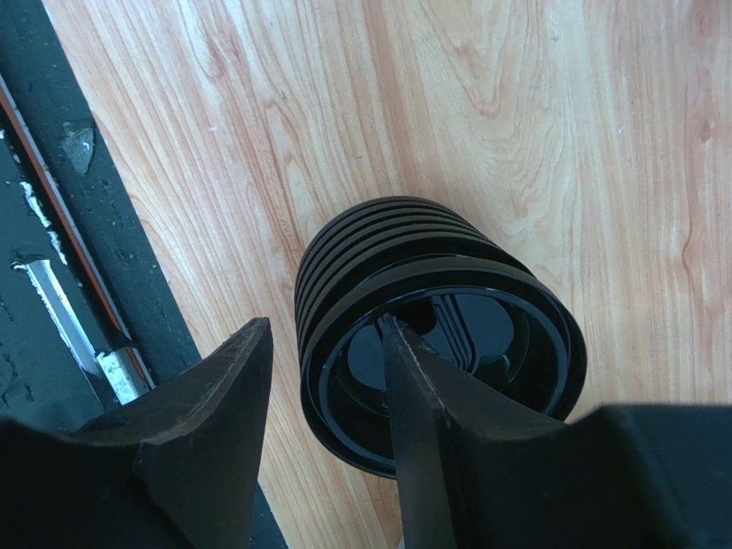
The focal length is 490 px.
- distance from camera to pixel (0, 43): 19.7 centimeters
- distance pixel (43, 178) to pixel (563, 219): 24.5 centimeters
- more distant of pixel (563, 219) / pixel (168, 88): Pixel (563, 219)
- est. distance pixel (0, 43) to pixel (72, 125): 4.2 centimeters
